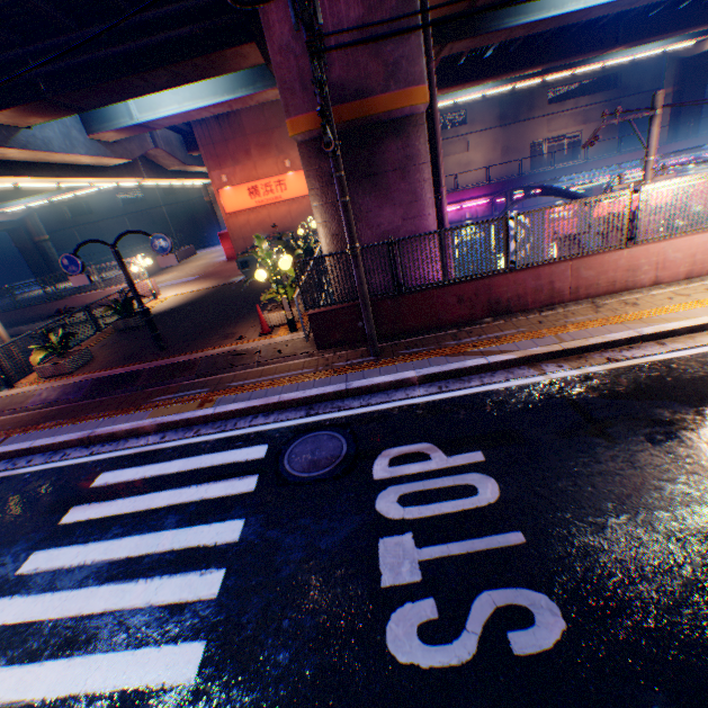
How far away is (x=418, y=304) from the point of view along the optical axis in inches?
330

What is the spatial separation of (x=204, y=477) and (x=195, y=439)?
129 centimetres

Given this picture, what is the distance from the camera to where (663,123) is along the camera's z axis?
3520 centimetres

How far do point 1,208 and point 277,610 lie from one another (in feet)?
151

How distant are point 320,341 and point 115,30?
11.1 meters

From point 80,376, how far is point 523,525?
11.6 metres

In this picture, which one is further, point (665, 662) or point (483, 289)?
point (483, 289)

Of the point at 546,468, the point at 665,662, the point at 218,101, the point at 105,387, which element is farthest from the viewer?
the point at 218,101

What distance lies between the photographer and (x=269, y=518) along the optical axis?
4845 millimetres

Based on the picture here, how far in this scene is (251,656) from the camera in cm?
341

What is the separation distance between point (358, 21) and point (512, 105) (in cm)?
4673

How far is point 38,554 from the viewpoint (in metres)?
5.13

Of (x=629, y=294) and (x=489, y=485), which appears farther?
(x=629, y=294)

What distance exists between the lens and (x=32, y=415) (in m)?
9.06

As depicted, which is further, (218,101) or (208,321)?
(218,101)

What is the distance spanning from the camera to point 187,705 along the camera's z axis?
3172mm

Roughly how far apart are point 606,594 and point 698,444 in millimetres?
2580

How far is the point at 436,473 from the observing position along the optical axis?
495 cm

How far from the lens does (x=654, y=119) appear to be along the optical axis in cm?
862

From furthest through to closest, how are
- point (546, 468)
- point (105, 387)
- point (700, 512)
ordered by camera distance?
point (105, 387), point (546, 468), point (700, 512)

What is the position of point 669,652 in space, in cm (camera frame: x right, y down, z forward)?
(247, 234, 283)

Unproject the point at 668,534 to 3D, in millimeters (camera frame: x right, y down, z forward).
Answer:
(3151, 1807, 3620)

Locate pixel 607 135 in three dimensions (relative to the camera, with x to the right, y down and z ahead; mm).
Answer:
(31473, -27120, 44757)
